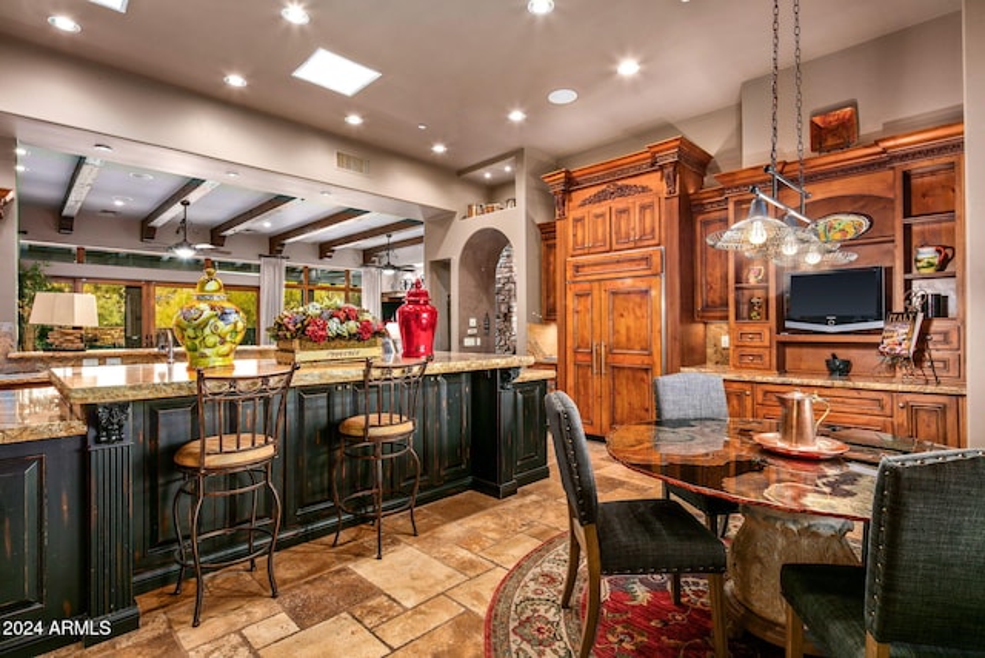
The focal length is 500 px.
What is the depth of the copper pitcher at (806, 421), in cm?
200.4
